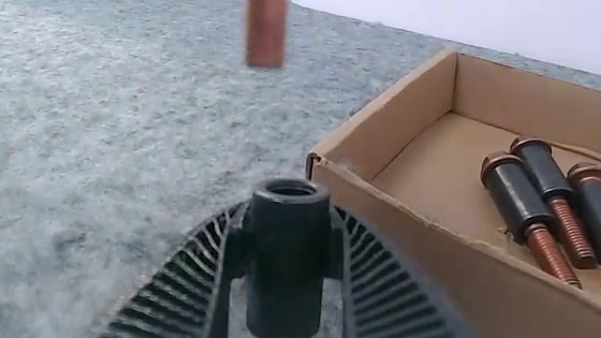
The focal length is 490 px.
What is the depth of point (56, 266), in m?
0.198
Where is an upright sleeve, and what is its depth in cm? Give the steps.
Position in the image: (286, 256)
Endpoints: (246, 261), (330, 261)
Span in pixels = 330 − 246 = 84 px
Actual span ≈ 2.1 cm
Distance from the camera = focal length × actual span / span in pixels = 490 × 2.1 / 84 = 12.2 cm
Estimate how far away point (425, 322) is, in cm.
8.6
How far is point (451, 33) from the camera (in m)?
0.435
